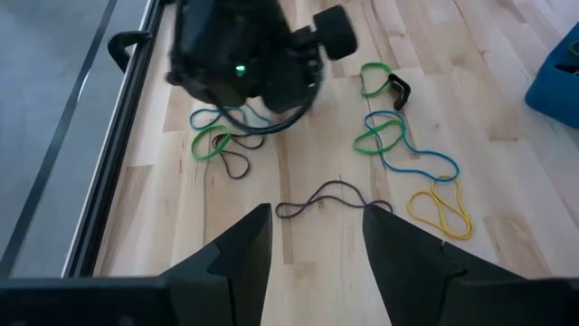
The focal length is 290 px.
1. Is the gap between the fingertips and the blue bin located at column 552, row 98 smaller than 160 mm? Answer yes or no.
No.
